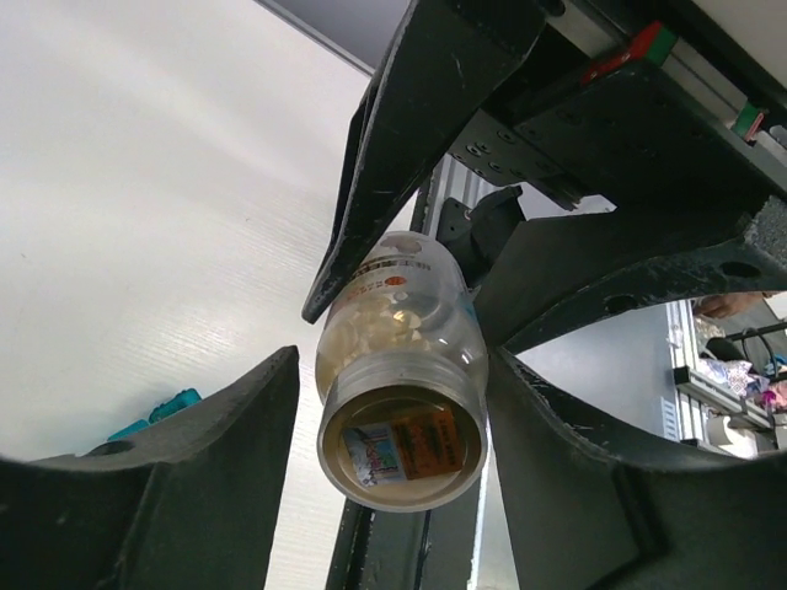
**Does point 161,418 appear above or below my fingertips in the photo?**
below

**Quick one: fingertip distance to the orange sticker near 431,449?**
4.1 centimetres

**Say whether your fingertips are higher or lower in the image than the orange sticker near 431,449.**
higher

